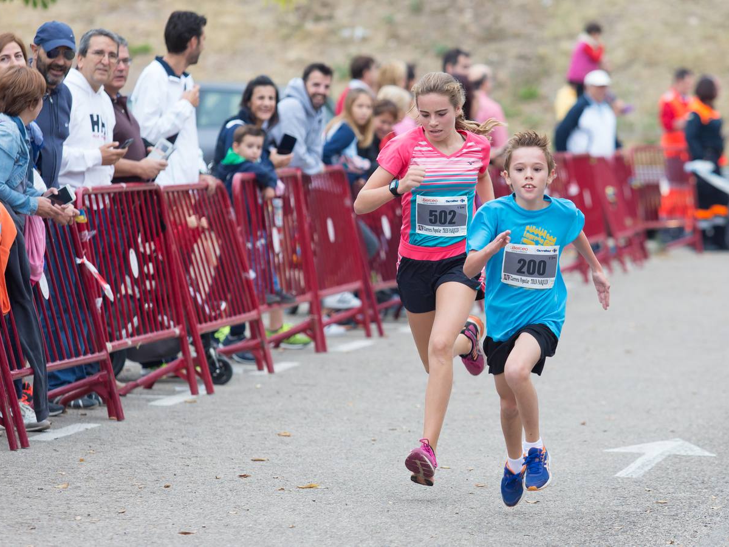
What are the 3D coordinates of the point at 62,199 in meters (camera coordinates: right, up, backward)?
(-1.71, 0.42, -14.18)

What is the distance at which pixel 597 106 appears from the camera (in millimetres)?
30855

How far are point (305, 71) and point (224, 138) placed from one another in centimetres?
228

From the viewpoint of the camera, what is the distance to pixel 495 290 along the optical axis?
11449mm

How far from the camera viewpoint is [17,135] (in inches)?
525

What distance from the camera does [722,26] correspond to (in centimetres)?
7037

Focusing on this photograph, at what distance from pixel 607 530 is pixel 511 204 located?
160 centimetres

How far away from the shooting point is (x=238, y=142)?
18.7 metres

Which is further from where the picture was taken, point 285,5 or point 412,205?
point 285,5

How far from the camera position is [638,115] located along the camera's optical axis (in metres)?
64.0

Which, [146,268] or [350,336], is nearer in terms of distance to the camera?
[146,268]

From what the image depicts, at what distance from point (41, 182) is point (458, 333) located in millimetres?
3173

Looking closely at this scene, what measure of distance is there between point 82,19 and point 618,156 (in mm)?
45163

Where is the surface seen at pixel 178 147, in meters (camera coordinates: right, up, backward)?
(-1.32, 0.89, -17.84)

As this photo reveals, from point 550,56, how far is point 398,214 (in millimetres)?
47447

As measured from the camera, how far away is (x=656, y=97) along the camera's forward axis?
6520 cm

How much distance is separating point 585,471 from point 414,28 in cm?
6049

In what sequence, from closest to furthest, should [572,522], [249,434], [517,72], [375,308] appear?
1. [572,522]
2. [249,434]
3. [375,308]
4. [517,72]

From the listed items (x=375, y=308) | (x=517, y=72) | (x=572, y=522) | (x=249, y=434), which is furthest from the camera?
(x=517, y=72)

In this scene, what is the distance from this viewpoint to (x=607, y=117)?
102 ft

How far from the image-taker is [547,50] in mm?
70215

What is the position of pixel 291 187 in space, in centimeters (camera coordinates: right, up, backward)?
(-57, 67, -1961)

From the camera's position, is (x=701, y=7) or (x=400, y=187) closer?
(x=400, y=187)
